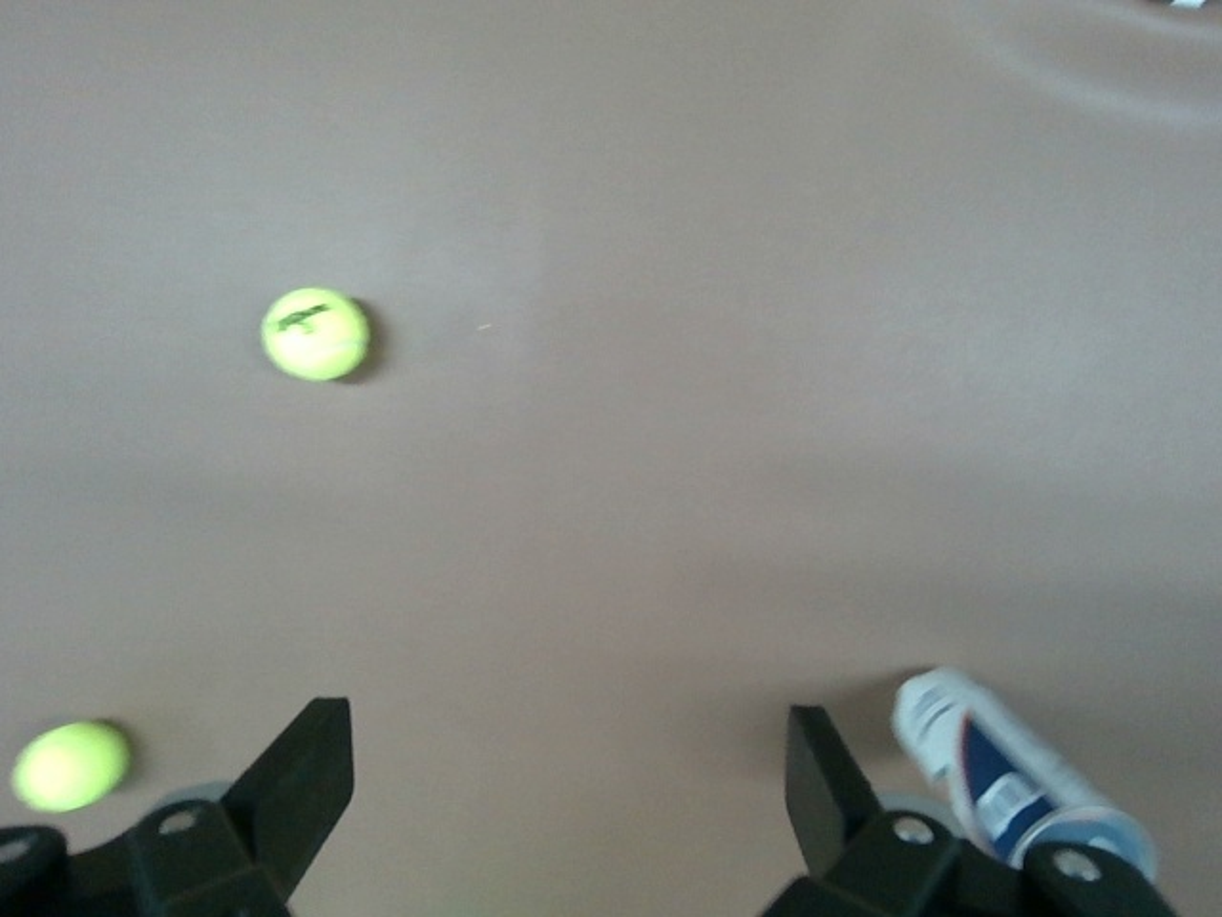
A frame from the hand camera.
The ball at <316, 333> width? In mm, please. Around 75mm across.
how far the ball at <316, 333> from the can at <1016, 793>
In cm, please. The distance is about 55.1cm.
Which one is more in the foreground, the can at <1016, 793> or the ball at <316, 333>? The can, it seems.
